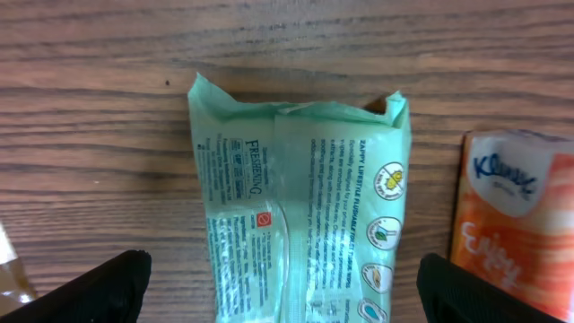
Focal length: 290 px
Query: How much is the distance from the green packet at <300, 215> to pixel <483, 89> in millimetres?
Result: 92 mm
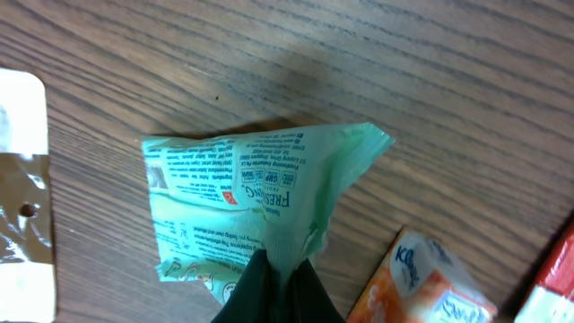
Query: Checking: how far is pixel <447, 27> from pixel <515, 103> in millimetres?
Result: 52 mm
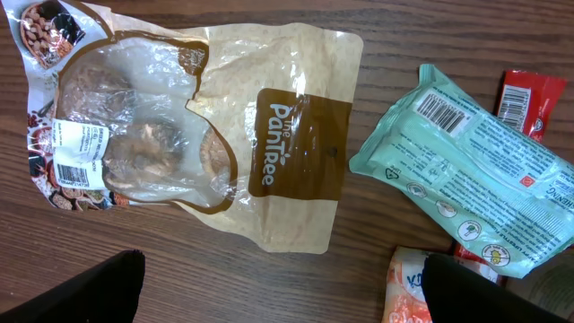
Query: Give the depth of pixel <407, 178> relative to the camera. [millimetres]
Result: 181 mm
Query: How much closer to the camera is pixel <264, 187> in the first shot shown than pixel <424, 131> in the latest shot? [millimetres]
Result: 76 mm
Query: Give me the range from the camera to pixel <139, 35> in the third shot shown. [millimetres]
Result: 191 mm
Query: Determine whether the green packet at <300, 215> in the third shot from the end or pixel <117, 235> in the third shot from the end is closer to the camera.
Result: the green packet at <300, 215> in the third shot from the end
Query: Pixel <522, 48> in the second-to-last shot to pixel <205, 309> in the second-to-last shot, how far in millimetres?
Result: 225 mm
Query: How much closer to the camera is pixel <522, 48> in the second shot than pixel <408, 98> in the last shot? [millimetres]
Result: 49 mm
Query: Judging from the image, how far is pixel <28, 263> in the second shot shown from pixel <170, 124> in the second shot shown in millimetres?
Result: 129 mm
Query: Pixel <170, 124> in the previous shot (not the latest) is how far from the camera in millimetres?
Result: 155 mm
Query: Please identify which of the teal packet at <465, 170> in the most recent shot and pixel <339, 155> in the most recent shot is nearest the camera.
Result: the teal packet at <465, 170> in the most recent shot
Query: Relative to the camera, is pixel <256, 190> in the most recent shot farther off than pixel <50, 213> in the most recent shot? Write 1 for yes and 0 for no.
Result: 0
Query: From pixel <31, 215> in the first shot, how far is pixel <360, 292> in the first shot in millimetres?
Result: 138 mm
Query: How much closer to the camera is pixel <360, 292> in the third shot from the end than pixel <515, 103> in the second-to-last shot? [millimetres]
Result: 34 mm
